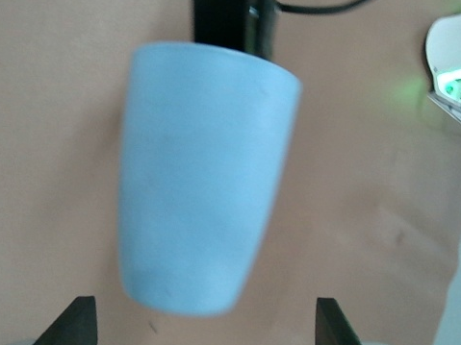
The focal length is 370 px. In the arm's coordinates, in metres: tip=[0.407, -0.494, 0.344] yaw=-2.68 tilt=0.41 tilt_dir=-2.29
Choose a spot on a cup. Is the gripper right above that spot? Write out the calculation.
Cup: at (202, 184)
Where the gripper would land: (195, 310)
Gap right in the picture ≈ 0.000 m
Gap up in the picture ≈ 0.059 m
Picture right, in the arm's axes = (cos(yaw), sin(yaw)) = (cos(-2.68), sin(-2.68)) = (-0.895, -0.445)
Picture up, in the arm's axes = (-sin(yaw), cos(yaw)) = (0.445, -0.895)
Move = gap right × picture right + gap up × picture up = 0.000 × (-0.895, -0.445) + 0.059 × (0.445, -0.895) = (0.026, -0.053) m
Goal = tip + move = (0.407, -0.494) + (0.026, -0.053) = (0.433, -0.547) m
Length of the move = √(0.026² + (-0.053)²) = 0.059 m
Lined up (within 0.02 m)? 0.059 ≥ 0.02, so no
